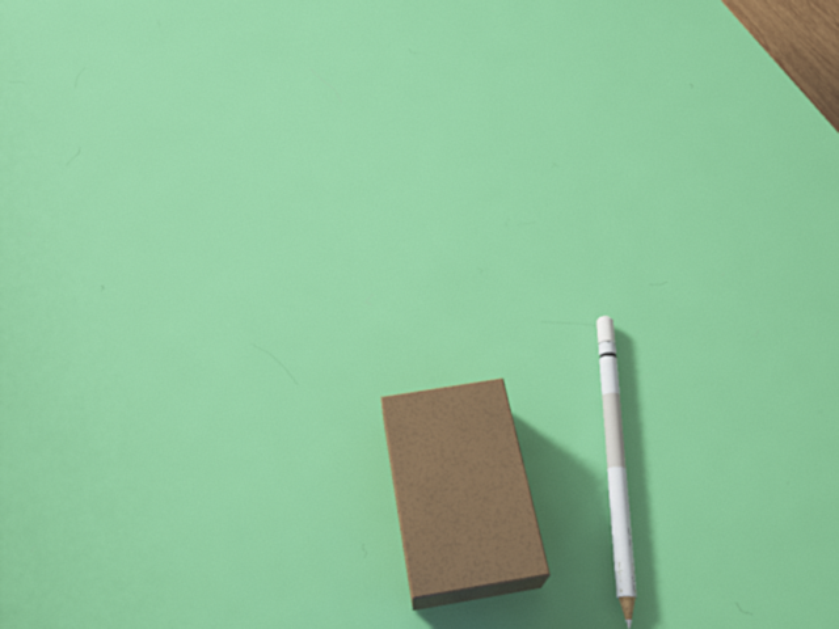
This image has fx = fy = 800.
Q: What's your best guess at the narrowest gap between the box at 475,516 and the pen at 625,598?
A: 32 mm.
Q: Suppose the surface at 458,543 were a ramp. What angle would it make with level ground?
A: 0°.
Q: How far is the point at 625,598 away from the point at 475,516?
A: 73 mm.
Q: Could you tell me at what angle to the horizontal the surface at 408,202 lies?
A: 0°.
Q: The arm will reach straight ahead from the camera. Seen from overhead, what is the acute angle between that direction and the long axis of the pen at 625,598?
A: 3°.
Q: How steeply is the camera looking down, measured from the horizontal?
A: 61°.
